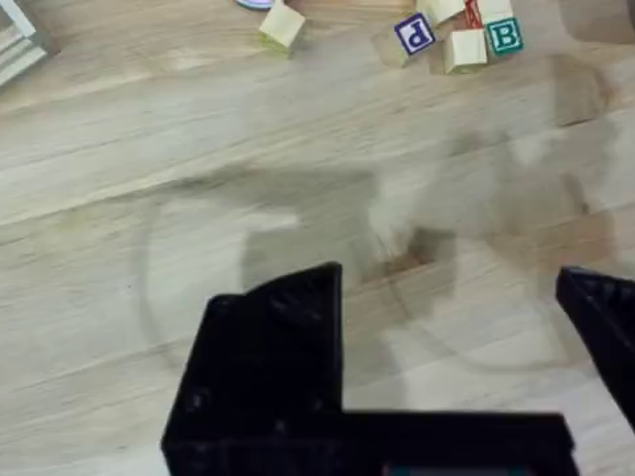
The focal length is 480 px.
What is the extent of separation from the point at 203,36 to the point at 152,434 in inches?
14.18

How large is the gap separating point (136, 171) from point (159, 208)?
0.038 meters

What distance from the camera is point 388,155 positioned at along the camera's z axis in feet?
1.480

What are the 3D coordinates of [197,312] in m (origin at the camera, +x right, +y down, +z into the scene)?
(-0.107, 0.067, 0.439)

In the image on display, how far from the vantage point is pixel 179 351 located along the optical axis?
439 millimetres

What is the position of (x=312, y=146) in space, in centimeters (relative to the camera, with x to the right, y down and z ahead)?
(-0.4, -8.5, 44.7)

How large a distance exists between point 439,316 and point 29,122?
1.333ft

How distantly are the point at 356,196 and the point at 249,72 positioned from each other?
0.490 feet

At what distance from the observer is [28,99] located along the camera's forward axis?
43.3 centimetres

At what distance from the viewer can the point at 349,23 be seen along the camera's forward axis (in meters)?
0.450

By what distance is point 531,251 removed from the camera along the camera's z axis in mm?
459

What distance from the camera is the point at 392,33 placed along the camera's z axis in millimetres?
452

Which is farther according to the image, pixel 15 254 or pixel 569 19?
pixel 569 19

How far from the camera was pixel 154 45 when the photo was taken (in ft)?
1.443

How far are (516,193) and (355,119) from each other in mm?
172

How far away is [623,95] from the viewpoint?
1.528 feet

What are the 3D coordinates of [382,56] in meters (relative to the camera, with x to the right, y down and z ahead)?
(0.062, -0.171, 0.452)

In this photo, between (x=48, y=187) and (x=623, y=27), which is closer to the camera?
(x=48, y=187)

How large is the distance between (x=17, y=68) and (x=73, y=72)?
0.137ft

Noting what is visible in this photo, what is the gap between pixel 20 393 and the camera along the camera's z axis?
0.431 metres

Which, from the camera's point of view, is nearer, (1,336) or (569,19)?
(1,336)
